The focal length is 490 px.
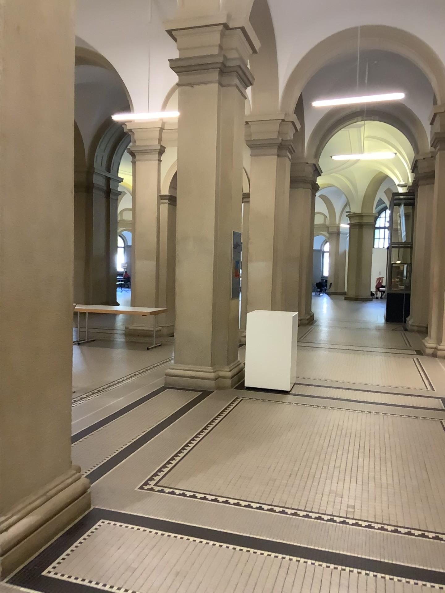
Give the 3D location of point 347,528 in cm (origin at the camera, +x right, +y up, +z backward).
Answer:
(77, -145, -299)

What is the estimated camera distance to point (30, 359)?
270 cm

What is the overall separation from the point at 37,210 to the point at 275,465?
2612mm

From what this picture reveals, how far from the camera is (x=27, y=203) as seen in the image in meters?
2.63

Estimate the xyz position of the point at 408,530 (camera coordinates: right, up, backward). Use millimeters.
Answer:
(1127, -1456, -2979)

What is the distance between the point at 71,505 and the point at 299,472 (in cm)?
170

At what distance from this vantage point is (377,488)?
3.54 meters

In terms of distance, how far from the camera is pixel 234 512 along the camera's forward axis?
3164mm

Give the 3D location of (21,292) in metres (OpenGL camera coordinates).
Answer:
(-1.06, -0.01, -2.61)

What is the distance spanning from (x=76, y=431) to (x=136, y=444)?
0.62 m

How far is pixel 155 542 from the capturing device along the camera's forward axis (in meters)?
2.80

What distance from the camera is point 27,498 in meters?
2.68

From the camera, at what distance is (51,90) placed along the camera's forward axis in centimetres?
277

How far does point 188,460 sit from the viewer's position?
393cm

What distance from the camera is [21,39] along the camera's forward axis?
2549 millimetres
